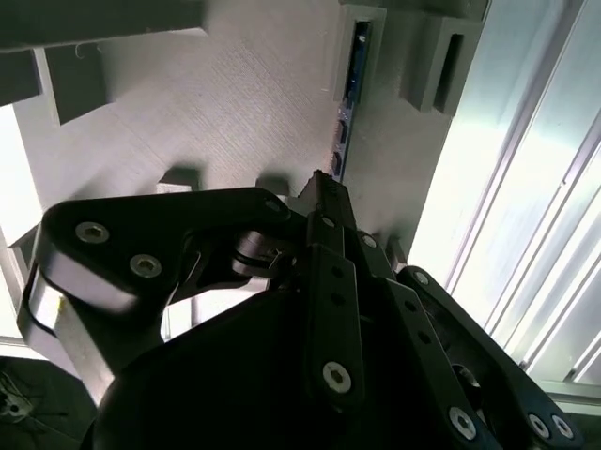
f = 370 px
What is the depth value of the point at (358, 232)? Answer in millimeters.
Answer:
131 millimeters
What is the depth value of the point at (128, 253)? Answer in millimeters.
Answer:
77 millimeters
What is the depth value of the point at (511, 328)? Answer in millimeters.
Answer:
252 millimeters
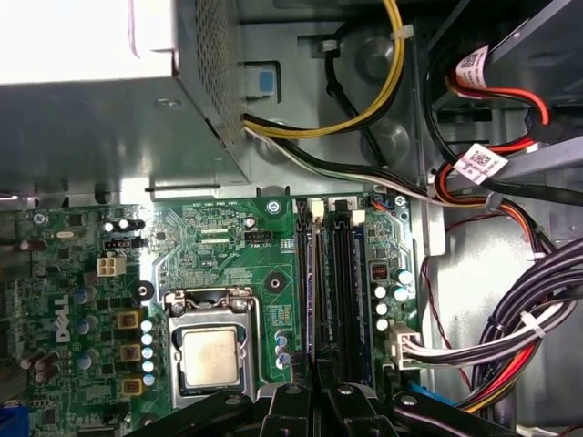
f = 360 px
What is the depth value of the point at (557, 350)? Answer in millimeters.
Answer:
227 millimeters
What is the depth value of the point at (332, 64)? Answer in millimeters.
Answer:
221 millimeters
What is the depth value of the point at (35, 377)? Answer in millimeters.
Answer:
201 millimeters
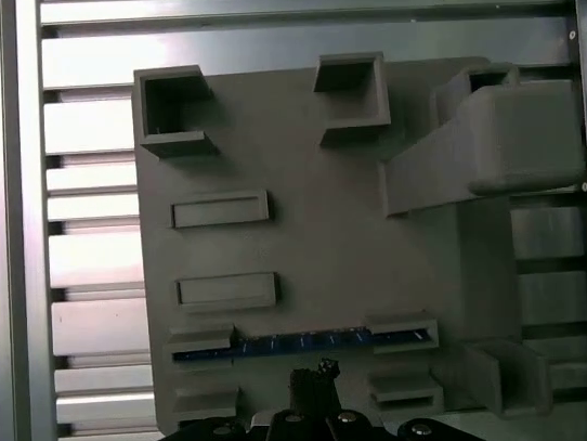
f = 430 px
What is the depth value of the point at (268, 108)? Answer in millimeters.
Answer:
250 millimeters
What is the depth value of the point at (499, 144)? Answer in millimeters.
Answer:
115 millimeters
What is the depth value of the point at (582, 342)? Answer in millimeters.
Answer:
263 millimeters
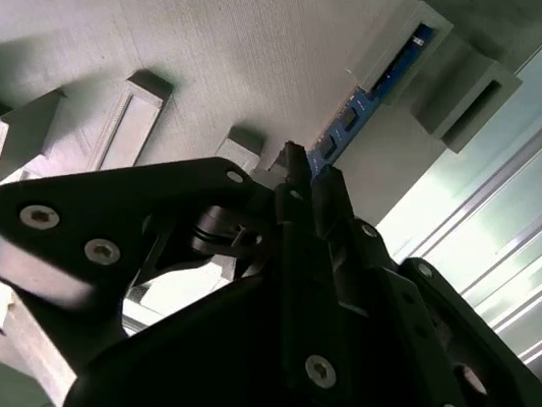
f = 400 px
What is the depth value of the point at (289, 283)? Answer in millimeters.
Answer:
84 millimeters
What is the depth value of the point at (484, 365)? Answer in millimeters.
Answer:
97 millimeters
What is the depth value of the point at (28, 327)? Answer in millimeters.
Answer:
70 millimeters
